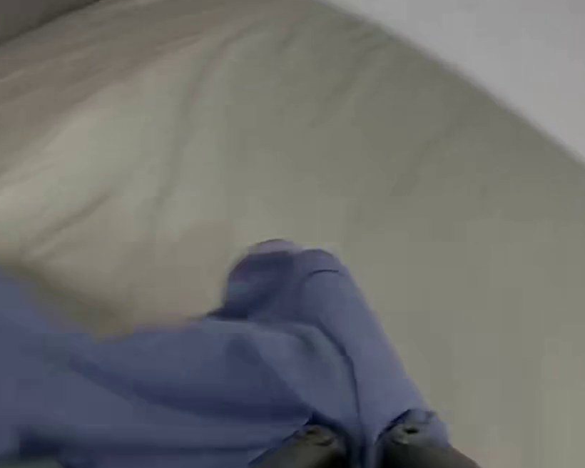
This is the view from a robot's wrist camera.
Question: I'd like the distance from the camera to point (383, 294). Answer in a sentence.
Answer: I'd say 39.5 centimeters.

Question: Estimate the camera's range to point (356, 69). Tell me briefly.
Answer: Around 67.3 centimeters.

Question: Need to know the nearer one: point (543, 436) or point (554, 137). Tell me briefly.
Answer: Point (543, 436), I think.

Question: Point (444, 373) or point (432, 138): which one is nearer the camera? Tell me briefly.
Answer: Should be point (444, 373).

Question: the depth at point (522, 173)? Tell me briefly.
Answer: Depth: 66.3 centimeters.

